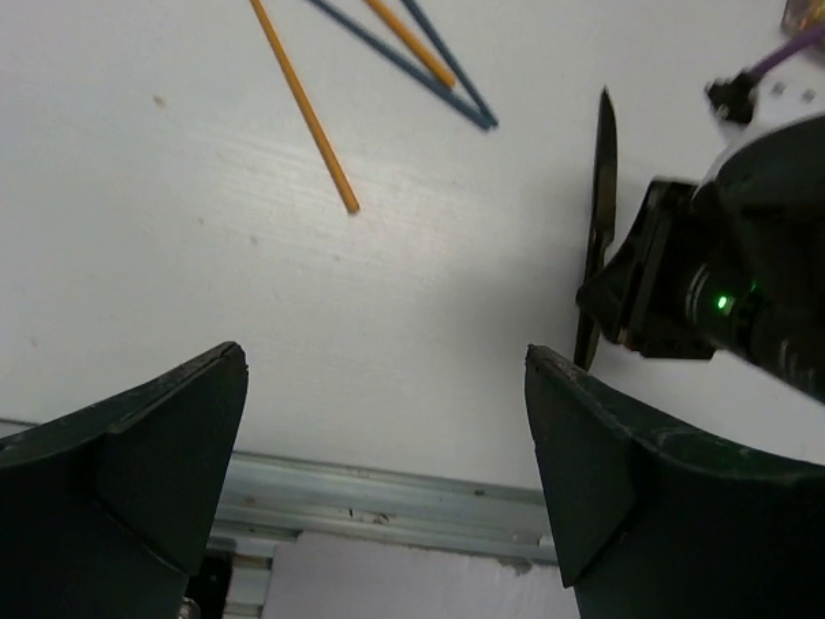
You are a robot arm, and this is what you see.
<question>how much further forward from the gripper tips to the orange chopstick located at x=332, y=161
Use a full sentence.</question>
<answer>Counting only the direction the gripper points, the orange chopstick located at x=332, y=161 is ahead of the jaw tips by 21.2 centimeters.</answer>
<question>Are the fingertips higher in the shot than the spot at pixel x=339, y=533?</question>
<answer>Yes.</answer>
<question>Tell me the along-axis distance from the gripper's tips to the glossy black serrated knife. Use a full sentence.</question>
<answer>For the fingertips to be even with the glossy black serrated knife, the arm must advance 21.1 centimeters.</answer>
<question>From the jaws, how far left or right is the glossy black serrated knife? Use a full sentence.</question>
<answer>Relative to the jaws, the side-to-side position of the glossy black serrated knife is 15.3 centimeters right.</answer>
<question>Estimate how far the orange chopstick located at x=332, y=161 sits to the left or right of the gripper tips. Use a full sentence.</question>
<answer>For the fingers to line up with the orange chopstick located at x=332, y=161, the hand should shift 4.2 centimeters left.</answer>
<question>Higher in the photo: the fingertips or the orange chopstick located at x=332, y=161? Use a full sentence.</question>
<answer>In the photo, the orange chopstick located at x=332, y=161 appears higher than the fingertips.</answer>
